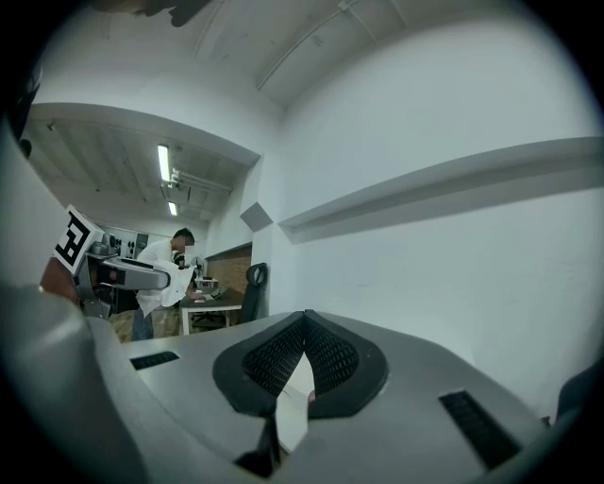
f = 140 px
**Question:** Taking 200 centimeters as the threshold, is pixel (x=278, y=134) beyond it from the camera? Return a boolean.
**Answer:** false

**Question:** Taking 150 centimeters as the threshold, is pixel (x=349, y=123) beyond it from the camera? Return a boolean.
**Answer:** false

**Question:** Taking 40 centimeters as the threshold, is pixel (x=366, y=286) beyond it from the camera? Return a boolean.
**Answer:** true

**Question:** Taking 30 centimeters as the threshold, is pixel (x=424, y=332) beyond it from the camera? Return a boolean.
**Answer:** true

**Question:** Taking 130 centimeters as the threshold, is pixel (x=327, y=293) beyond it from the camera? Return a boolean.
**Answer:** false

**Question:** Taking 900 centimeters as the threshold, is pixel (x=188, y=215) beyond it from the camera? Return a boolean.
**Answer:** false

